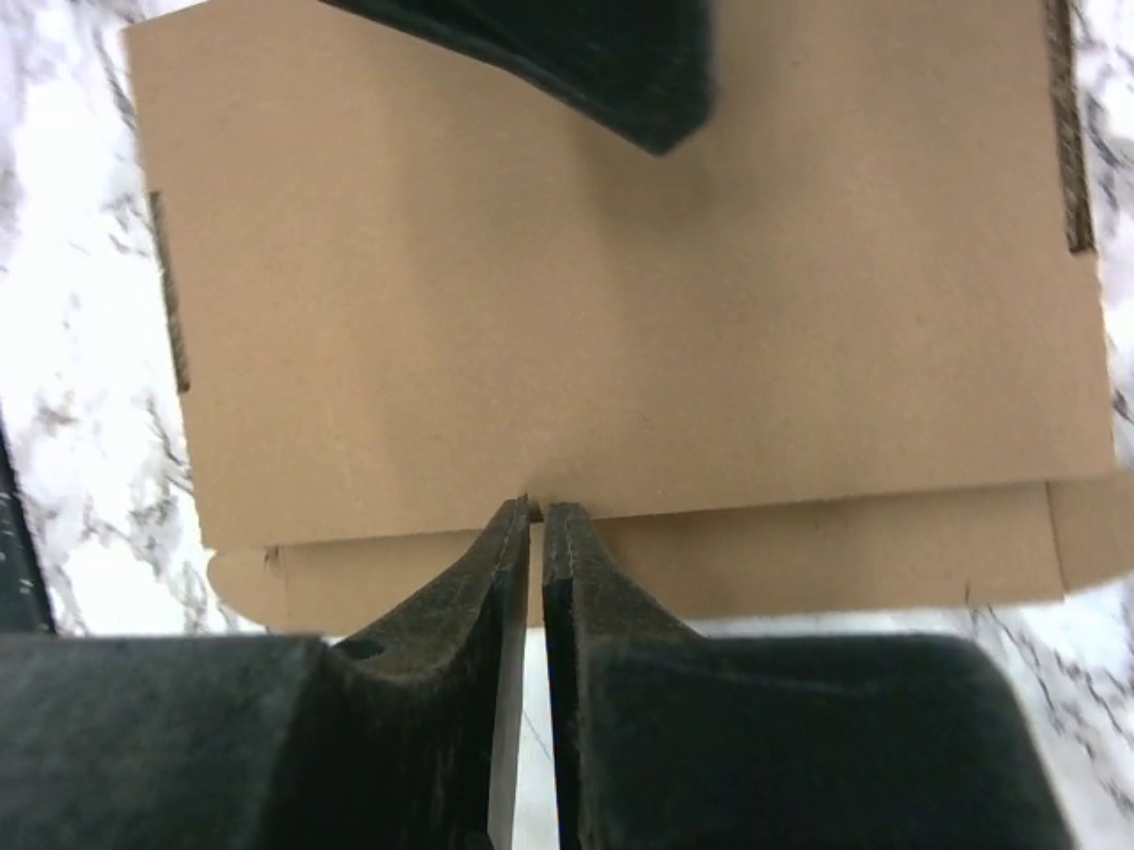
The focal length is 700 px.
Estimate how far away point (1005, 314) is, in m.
0.128
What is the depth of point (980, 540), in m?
0.155
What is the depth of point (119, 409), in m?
0.216
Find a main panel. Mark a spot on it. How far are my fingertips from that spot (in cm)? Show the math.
Where the fingertips would meet: at (538, 513), depth ≈ 14.9 cm
Main panel: at (603, 266), depth ≈ 14.5 cm
Ahead = object depth - fingertip depth = 14.5 - 14.9 = -0.4 cm
Right of the fingertips ≈ 1.4 cm
Down from the fingertips ≈ -5.2 cm
Distance = √(ahead² + right² + down²) = √((-0.4)² + 1.4² + (-5.2)²) = 5.4 cm
